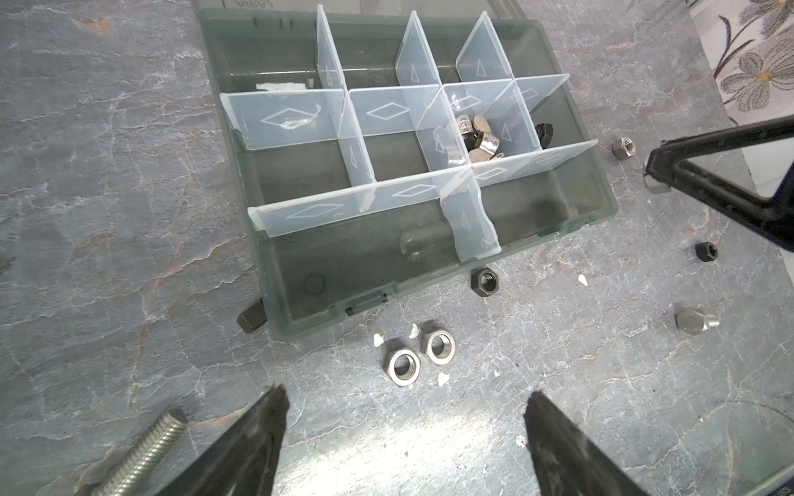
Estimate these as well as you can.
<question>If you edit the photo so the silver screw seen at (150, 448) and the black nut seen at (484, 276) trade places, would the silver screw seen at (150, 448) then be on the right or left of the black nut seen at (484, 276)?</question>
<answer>Right</answer>
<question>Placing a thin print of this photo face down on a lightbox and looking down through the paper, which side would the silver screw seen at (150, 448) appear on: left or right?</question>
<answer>Right</answer>
